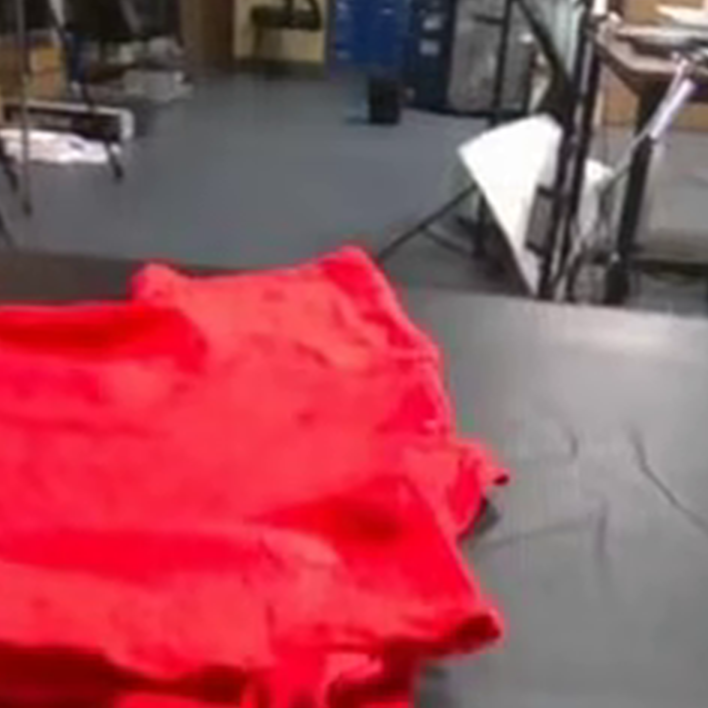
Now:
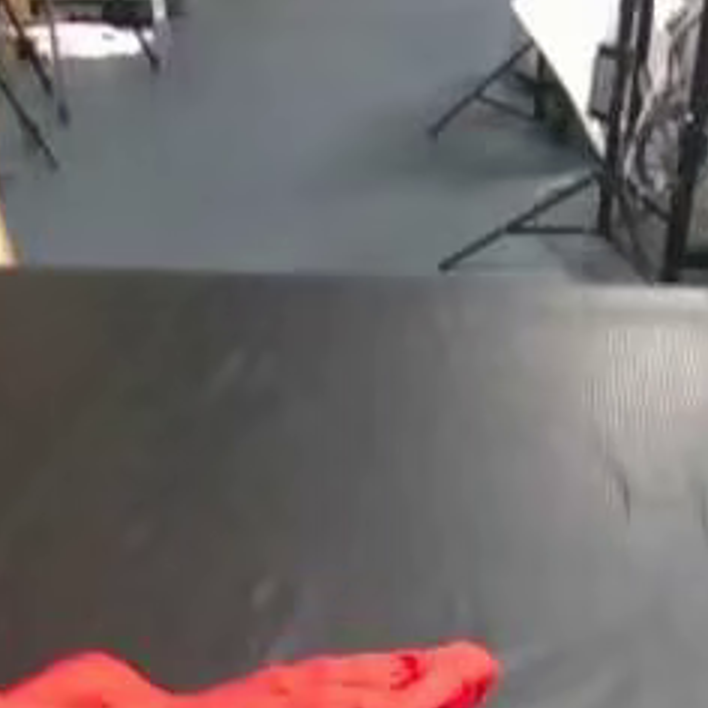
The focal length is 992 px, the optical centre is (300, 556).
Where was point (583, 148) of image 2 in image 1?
[518, 284]
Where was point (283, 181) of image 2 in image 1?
hidden
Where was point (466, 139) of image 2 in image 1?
[411, 267]
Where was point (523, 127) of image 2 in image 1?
[464, 264]
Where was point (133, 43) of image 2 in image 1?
[100, 154]
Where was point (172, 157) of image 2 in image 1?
[128, 256]
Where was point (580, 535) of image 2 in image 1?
[532, 466]
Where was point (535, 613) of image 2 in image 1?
[492, 516]
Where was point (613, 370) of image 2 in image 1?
[561, 359]
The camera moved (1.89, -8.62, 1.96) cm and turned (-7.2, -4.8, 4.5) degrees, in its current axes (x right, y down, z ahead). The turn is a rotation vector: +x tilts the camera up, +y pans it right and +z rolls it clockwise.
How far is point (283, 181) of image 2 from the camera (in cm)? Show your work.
Match in image 1: hidden, so can't triangulate
Depth by eye ≈ 290.3 cm
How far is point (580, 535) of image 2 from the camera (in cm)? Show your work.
Match in image 1: (532, 466)
Lens distortion: small
Corrected for the turn = (532, 466) rotated by (7.2, 4.8, -4.5) degrees = (614, 312)
Shift in y = 312 - 535 = -223 px
Pixels from centre = 312 - 556 = -244 px
Depth = (focal length · move down - pixels from centre · move ahead) / shift = (992 · (-8.62) - (-244) · 1.96) / (-223) = (-8551.04 - (-478.24)) / (-223) = -8072.8 / (-223) = 36.2 cm
